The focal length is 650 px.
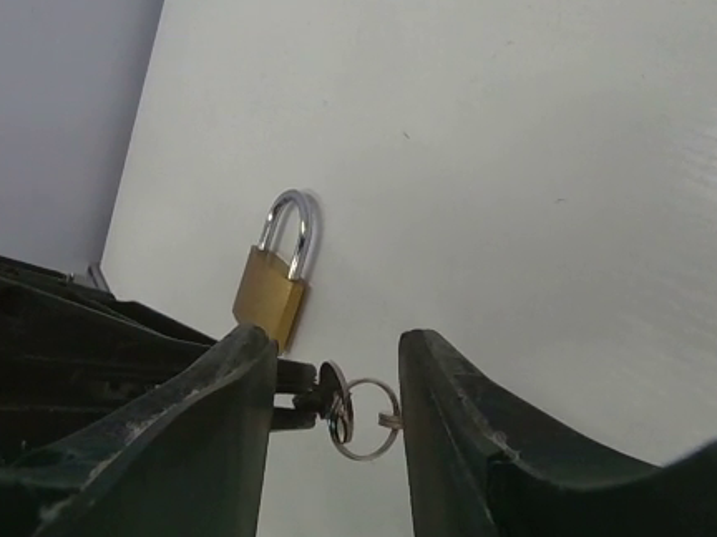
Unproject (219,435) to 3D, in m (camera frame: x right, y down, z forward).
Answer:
(-0.019, 0.022, 0.087)

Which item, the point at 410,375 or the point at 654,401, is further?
the point at 654,401

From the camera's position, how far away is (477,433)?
0.276 feet

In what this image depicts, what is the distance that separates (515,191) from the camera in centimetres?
27.6

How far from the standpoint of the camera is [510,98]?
0.932 feet

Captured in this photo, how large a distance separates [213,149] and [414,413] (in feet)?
1.535

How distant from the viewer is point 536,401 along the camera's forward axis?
0.255 meters

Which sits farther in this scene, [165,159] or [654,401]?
[165,159]

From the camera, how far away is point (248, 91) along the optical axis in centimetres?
50.8

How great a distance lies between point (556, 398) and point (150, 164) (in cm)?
55.9

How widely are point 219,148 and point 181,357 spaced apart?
1.306 ft

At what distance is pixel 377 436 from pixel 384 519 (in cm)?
3.9

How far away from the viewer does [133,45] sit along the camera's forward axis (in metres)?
0.757

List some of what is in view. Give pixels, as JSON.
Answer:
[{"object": "key ring", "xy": [392, 421]}]

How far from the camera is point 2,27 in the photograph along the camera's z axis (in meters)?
0.682

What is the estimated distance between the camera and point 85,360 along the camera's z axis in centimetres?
16.0

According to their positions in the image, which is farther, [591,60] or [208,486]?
[591,60]

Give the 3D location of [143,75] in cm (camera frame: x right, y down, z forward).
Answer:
(-26.0, -23.4, 77.6)
